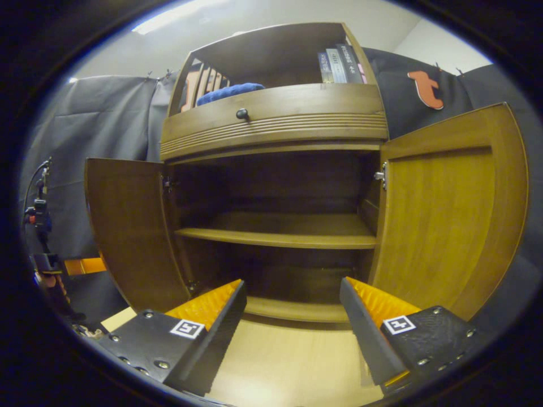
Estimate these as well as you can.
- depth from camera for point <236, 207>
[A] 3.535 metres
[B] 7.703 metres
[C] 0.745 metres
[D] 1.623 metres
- C
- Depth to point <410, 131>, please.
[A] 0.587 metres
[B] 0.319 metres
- A
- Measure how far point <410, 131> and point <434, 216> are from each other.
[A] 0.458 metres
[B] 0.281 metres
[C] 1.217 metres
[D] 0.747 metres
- D
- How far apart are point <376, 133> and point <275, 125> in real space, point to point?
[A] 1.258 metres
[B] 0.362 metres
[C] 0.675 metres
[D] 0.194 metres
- D
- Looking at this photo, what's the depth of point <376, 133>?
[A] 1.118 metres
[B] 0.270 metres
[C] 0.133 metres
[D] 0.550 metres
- B
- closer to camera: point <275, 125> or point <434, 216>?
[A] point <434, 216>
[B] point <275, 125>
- A
